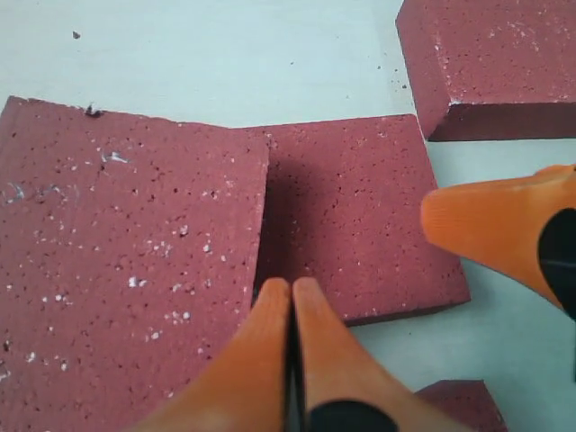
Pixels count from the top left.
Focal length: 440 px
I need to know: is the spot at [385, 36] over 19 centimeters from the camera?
yes
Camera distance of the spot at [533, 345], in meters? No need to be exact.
0.28
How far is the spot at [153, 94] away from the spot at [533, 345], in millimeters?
304
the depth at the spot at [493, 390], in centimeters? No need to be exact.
27
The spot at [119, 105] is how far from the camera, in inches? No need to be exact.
12
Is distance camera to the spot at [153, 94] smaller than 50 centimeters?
yes
